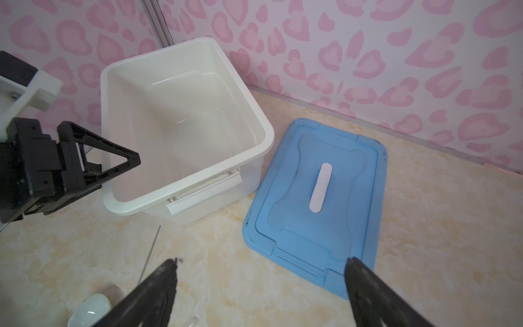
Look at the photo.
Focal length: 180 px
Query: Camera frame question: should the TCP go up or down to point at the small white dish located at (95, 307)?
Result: down
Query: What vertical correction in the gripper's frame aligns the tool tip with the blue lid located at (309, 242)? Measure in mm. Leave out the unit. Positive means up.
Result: -186
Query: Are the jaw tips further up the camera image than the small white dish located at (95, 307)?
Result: yes
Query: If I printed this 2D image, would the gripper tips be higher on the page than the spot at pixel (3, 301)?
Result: yes
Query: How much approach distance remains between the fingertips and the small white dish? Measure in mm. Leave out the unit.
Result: 114
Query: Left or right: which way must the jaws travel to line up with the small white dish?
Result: left
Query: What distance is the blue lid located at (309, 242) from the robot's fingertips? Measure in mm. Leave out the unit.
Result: 275
